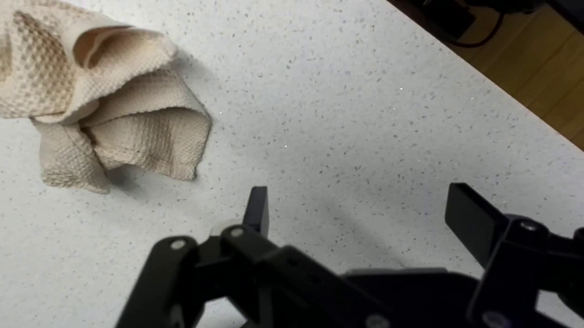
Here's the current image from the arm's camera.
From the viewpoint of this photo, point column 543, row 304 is 0.303 metres away.
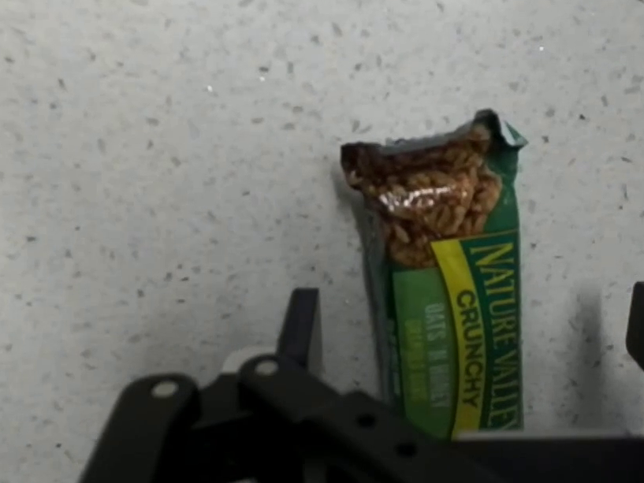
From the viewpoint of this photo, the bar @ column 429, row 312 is 0.165 metres away.
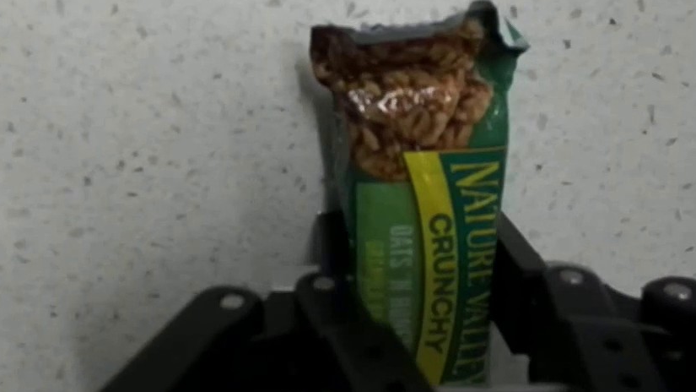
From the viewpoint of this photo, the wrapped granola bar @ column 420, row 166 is 0.136 metres away.
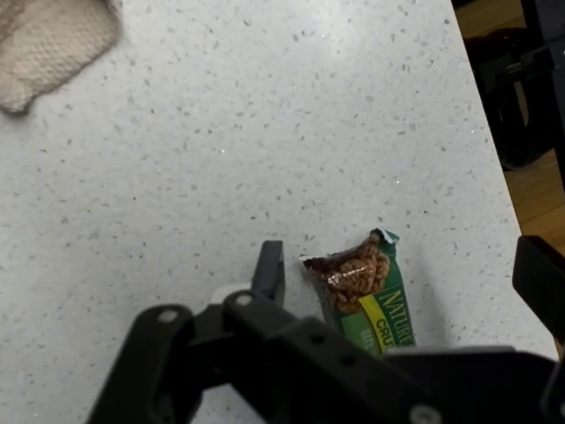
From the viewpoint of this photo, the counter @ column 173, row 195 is 0.221 metres away.
